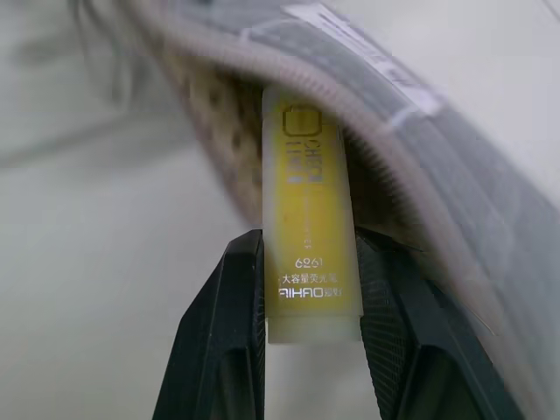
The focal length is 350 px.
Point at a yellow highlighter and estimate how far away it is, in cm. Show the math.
Pixel: (308, 219)
Opposite edges: (262, 216), (351, 211)
Size in pixels = √((351 − 262)² + (216 − 211)²) = 89 px
True size ≈ 2.3 cm
Distance from the camera = focal length × true size / size in pixels = 350 × 2.3 / 89 = 9.0 cm
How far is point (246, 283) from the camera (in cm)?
7.0
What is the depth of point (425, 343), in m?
0.057
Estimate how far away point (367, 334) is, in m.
0.080
